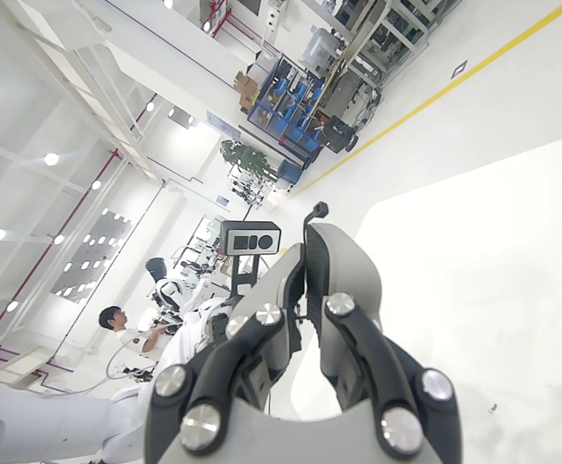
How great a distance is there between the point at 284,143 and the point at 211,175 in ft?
8.471

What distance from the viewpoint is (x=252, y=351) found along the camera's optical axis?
77 millimetres

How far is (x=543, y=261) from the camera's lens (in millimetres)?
300

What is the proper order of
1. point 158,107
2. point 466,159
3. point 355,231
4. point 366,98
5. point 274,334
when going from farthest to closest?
point 158,107, point 366,98, point 355,231, point 466,159, point 274,334

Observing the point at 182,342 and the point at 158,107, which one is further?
the point at 158,107

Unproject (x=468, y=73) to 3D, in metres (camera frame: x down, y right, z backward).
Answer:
(-1.176, 1.403, -1.888)

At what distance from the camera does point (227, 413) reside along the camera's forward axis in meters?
0.061

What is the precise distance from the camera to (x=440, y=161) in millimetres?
1671

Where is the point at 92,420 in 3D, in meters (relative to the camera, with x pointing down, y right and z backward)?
(0.312, -0.308, -0.456)

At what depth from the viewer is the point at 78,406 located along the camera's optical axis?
1.499 feet

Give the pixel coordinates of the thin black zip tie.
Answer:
[319,209]

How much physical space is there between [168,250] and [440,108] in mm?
6437

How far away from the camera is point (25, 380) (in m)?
5.923

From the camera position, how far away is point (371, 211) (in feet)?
2.565

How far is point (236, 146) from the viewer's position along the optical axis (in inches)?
214.43

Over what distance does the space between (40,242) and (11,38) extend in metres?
3.933

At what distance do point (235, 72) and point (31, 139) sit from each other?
3.712 meters

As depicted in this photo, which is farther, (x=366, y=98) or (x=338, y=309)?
(x=366, y=98)
